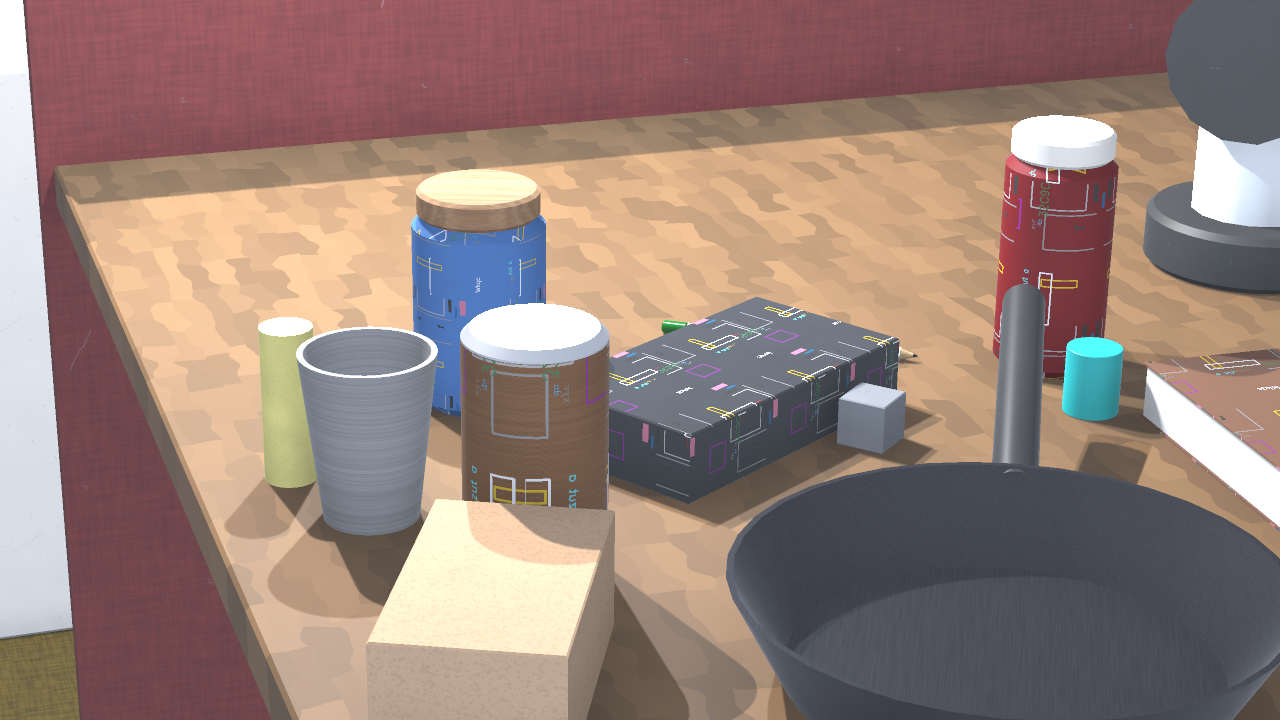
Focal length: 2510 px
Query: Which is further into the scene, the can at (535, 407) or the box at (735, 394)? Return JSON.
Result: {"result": "box"}
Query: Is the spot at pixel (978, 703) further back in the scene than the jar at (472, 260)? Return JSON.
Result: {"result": false}
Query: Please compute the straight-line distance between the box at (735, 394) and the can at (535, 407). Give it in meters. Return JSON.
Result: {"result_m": 0.20}
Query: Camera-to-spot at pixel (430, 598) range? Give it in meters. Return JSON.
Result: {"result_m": 1.01}
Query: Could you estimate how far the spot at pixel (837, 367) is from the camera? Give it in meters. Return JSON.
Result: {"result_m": 1.30}
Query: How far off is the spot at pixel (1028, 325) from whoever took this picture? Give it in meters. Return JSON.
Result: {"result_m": 1.27}
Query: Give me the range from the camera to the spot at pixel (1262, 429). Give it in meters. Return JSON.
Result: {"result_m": 1.24}
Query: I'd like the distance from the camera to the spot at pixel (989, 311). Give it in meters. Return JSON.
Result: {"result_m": 1.48}
